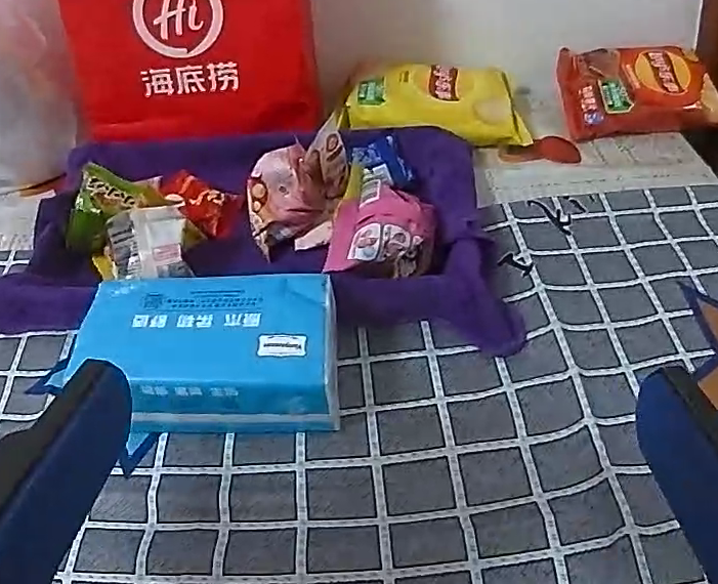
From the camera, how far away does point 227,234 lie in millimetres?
508

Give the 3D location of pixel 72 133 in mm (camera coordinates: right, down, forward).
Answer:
(-299, -154, 592)

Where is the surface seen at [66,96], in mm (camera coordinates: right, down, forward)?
(-303, -189, 576)

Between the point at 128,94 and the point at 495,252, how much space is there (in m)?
0.372

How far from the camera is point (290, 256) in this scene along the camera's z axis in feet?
1.589

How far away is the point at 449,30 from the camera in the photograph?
0.635 metres

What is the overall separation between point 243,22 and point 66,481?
498mm

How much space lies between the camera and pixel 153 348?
349mm

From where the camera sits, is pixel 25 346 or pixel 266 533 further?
pixel 25 346

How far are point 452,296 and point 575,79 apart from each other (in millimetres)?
342

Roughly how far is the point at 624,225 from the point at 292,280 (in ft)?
0.913

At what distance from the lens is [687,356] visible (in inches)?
15.03

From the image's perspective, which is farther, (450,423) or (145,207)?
(145,207)

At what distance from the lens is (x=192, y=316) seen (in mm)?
365

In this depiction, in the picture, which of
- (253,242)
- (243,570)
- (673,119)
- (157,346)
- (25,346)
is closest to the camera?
(243,570)

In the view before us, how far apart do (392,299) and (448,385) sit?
0.222ft

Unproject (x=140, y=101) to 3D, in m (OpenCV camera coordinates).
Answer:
(-0.212, -0.176, 0.562)

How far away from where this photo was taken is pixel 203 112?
568 mm

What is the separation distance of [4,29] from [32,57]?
0.144 feet

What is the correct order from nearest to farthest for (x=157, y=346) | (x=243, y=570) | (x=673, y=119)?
(x=243, y=570)
(x=157, y=346)
(x=673, y=119)

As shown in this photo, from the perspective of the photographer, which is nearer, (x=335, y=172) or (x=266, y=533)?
(x=266, y=533)

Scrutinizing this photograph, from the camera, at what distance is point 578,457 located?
340mm

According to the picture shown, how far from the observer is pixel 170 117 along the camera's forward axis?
0.571 meters
